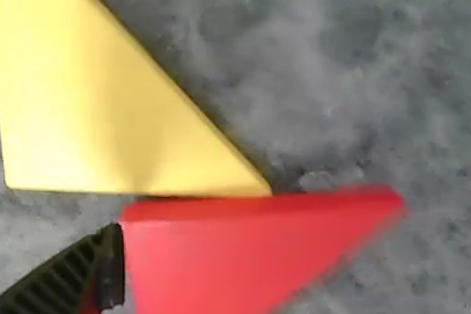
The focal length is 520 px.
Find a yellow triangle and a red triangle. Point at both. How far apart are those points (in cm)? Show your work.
Yellow triangle: pixel (96, 119), depth ~ 13.3 cm
Red triangle: pixel (212, 263), depth ~ 14.4 cm
Gap across the image ~ 4.9 cm
Depth gap = 14.4 - 13.3 = 1.1 cm
Total distance = sqrt(gap across the image**2 + depth gap**2) = sqrt(4.9**2 + 1.1**2) = 5.0 cm
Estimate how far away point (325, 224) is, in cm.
13.8
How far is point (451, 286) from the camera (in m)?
0.155
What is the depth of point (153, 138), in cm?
13.5
